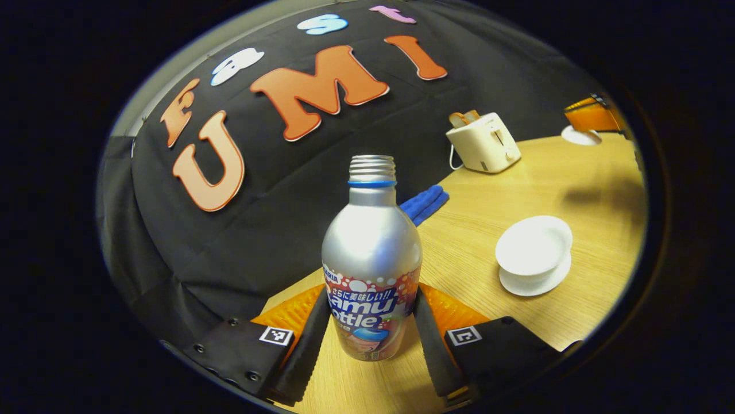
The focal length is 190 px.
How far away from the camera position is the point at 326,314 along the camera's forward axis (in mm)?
104

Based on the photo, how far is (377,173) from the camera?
9.0cm

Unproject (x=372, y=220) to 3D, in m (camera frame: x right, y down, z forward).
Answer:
(0.003, 0.006, 0.091)

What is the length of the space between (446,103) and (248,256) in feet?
2.873

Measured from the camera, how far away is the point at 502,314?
11.7cm

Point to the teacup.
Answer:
[534,248]

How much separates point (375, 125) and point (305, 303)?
555 millimetres

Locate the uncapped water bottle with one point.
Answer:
(372, 259)

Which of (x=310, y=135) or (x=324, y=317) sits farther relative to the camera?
(x=310, y=135)

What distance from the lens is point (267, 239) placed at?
1.601ft

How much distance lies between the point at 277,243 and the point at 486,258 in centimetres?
52.7

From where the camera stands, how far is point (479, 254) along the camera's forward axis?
0.228 metres

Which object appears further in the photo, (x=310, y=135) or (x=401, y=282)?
(x=310, y=135)

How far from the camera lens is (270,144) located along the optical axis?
0.436m

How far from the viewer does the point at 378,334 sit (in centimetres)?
9.6

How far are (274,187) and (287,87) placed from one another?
360mm

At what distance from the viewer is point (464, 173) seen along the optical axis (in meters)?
0.564

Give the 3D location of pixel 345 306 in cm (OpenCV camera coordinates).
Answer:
(-1.3, 6.5, 9.4)

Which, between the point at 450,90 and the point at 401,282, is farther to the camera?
the point at 450,90
